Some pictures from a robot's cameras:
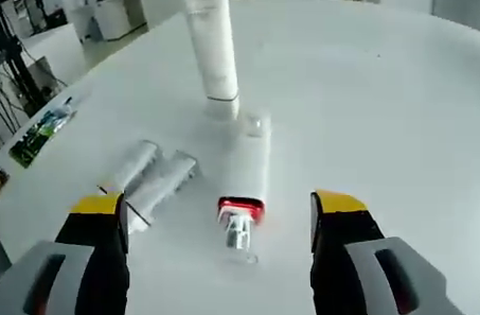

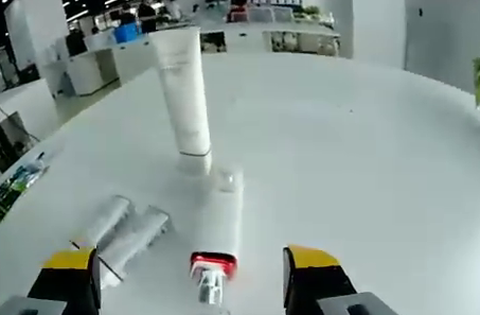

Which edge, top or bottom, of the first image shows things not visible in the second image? bottom
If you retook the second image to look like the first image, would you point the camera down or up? down
